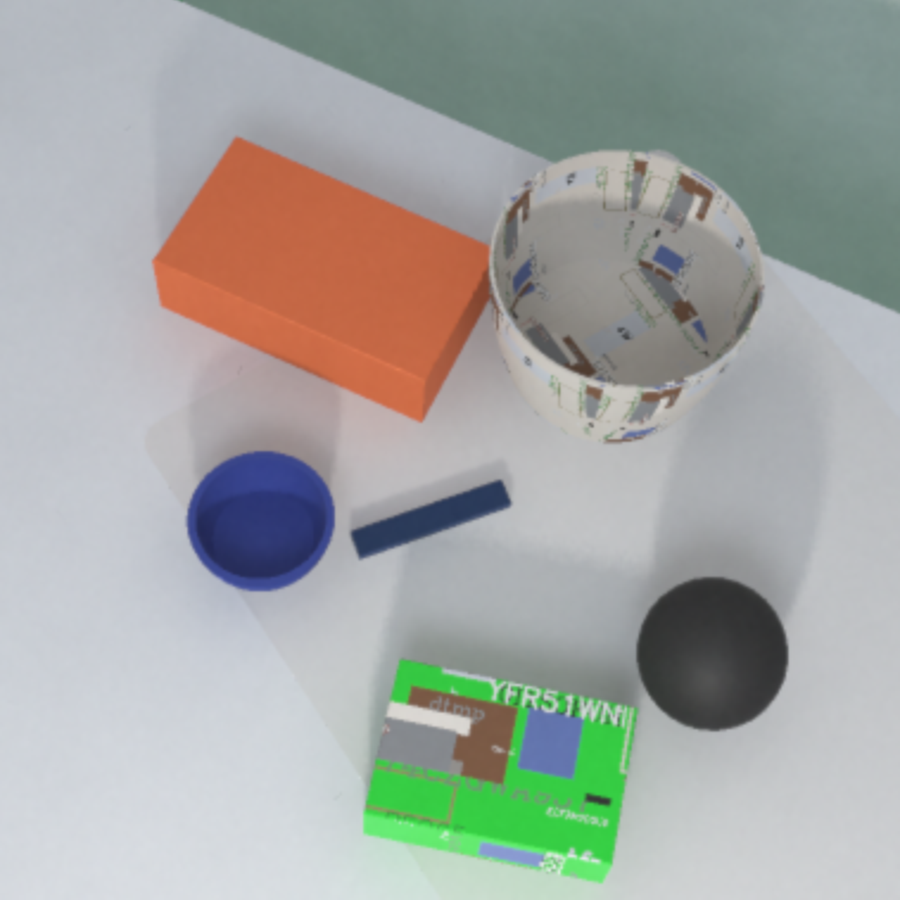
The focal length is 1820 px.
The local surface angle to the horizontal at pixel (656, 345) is 0 deg.
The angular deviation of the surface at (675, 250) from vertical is 12 deg.
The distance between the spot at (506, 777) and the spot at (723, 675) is 100 mm.
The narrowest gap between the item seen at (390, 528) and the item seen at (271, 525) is 12 mm.
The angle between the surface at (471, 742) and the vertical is 90 deg.
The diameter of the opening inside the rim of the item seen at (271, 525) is 58 mm.
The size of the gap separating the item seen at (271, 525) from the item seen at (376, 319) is 54 mm.
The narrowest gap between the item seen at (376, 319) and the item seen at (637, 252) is 4 mm.
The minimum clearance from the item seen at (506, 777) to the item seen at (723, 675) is 9 mm.
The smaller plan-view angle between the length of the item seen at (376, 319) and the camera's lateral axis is 25 deg.
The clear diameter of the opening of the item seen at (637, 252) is 124 mm.
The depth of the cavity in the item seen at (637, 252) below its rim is 78 mm.
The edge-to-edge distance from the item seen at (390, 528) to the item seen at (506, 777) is 62 mm.
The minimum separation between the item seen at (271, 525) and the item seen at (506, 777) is 59 mm.
